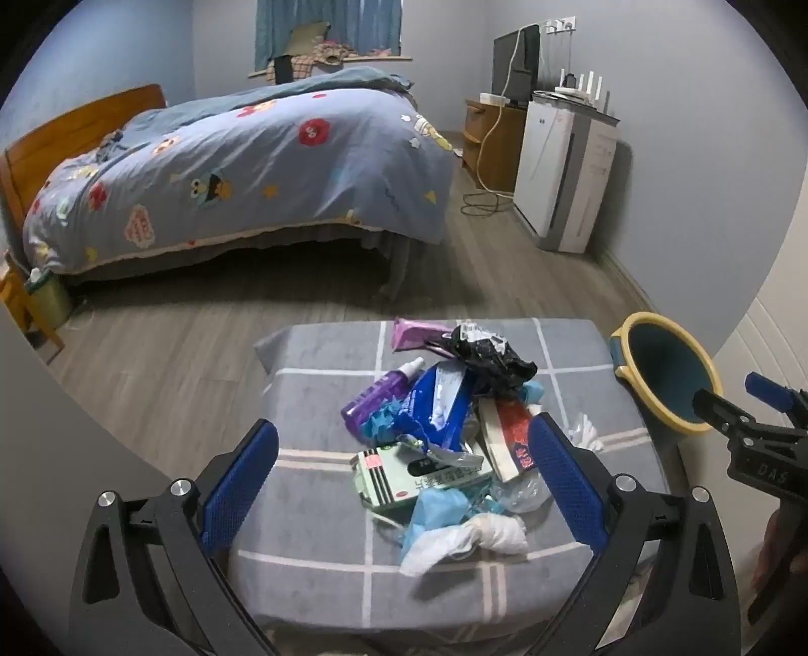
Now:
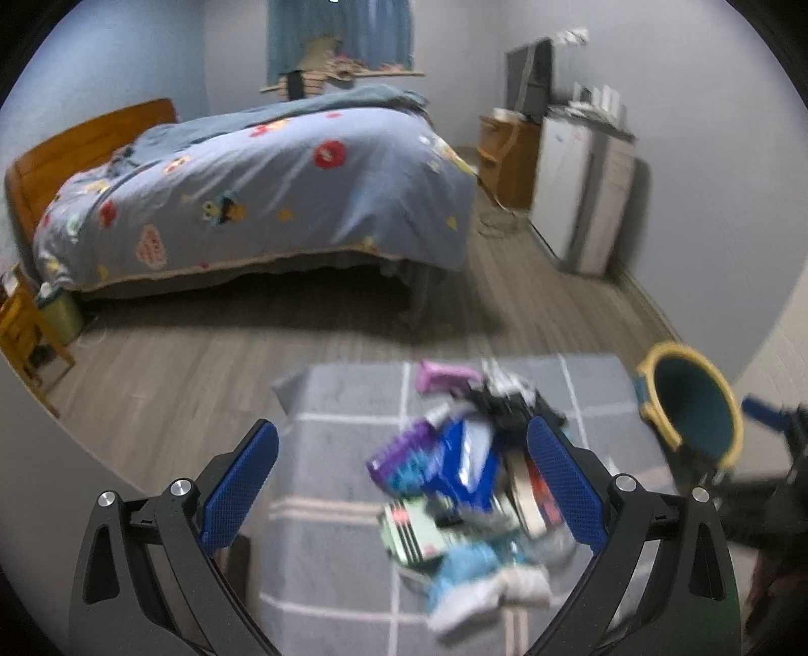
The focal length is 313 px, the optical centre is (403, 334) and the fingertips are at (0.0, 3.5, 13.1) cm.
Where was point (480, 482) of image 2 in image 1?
[450, 422]
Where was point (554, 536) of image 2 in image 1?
[527, 481]
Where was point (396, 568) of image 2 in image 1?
[369, 516]
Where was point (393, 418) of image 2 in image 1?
[368, 371]
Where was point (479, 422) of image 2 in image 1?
[450, 369]
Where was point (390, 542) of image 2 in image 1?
[363, 487]
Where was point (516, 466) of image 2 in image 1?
[488, 414]
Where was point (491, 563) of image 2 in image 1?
[464, 509]
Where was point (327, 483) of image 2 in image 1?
[304, 433]
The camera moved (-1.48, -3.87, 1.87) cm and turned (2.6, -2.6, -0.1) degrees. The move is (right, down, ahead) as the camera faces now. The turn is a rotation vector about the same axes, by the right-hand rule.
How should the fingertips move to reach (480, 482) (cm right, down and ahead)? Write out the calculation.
In image 1: (450, 422)
Lens distortion: too large to triangulate
Depth ≈ 25.4 cm
Right of the camera ≈ 7.0 cm
Down from the camera ≈ 13.4 cm
Offset = (right, down, depth) − fingertips = (7.0, 13.4, 25.4) − (0.0, 3.5, 13.1) = (7.0, 9.9, 12.3) cm
Between the fingers? no
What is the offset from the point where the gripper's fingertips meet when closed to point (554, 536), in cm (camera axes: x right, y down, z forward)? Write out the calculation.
In image 1: (527, 481)
Lens distortion: too large to triangulate
Depth ≈ 23.3 cm
Right of the camera ≈ 14.9 cm
Down from the camera ≈ 19.9 cm
Offset = (right, down, depth) − fingertips = (14.9, 19.9, 23.3) − (0.0, 3.5, 13.1) = (14.9, 16.4, 10.2) cm
Between the fingers? no
